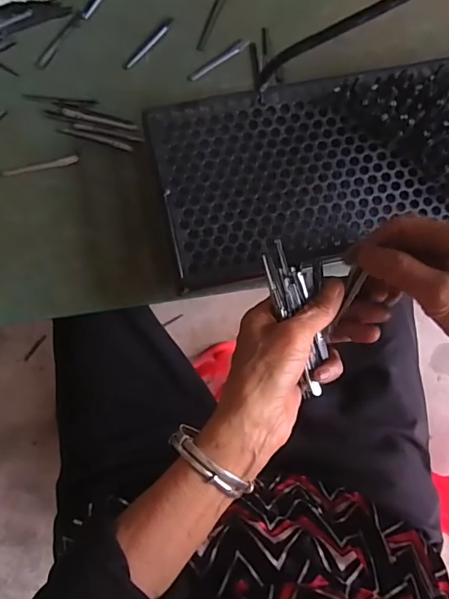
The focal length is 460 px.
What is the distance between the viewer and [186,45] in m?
0.445

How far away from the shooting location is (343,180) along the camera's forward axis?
37.7 cm

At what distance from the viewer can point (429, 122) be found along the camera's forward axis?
1.203 feet

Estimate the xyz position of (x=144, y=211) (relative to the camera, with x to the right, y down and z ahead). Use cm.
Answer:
(-7.2, -7.8, 42.0)

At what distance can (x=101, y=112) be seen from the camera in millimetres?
432

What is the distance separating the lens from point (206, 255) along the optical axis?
1.190ft

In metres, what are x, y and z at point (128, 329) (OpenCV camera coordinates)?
(-0.112, 0.036, 0.530)

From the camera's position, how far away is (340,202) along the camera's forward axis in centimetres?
37.5

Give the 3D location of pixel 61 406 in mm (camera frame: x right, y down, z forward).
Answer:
(-190, 126, 523)

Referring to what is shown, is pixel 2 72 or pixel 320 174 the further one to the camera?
pixel 2 72

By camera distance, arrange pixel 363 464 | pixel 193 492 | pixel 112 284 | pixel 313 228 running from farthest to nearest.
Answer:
pixel 363 464 → pixel 112 284 → pixel 313 228 → pixel 193 492

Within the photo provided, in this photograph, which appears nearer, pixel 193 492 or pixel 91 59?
pixel 193 492

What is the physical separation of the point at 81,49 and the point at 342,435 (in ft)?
1.512

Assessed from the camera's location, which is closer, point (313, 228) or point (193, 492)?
point (193, 492)

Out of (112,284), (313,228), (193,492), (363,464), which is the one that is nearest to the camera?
(193,492)

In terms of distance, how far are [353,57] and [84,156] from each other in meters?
0.276

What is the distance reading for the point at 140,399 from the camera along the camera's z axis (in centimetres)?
52.8

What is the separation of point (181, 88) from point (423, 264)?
0.282 meters

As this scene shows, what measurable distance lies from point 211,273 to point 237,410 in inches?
4.92

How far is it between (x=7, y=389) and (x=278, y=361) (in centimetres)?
82.0

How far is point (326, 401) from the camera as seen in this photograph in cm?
50.6

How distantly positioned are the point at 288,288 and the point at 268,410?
0.298ft

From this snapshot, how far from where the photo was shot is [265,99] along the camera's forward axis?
1.250ft
